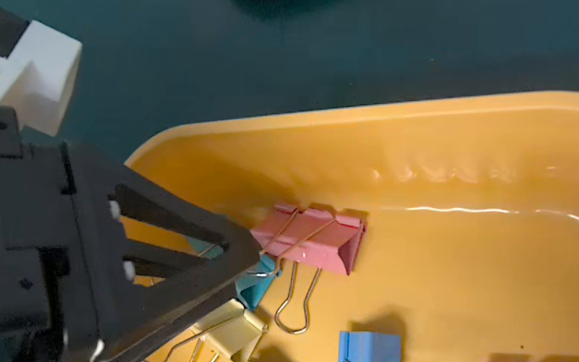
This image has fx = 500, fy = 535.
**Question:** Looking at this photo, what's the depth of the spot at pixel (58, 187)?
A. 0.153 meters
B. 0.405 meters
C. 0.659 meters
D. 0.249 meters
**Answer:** A

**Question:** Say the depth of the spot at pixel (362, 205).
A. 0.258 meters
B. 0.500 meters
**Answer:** A

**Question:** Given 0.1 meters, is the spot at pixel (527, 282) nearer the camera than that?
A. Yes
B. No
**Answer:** B

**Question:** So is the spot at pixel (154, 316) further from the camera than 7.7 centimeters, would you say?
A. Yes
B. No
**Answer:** A

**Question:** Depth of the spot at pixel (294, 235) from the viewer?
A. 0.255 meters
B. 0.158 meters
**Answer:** A

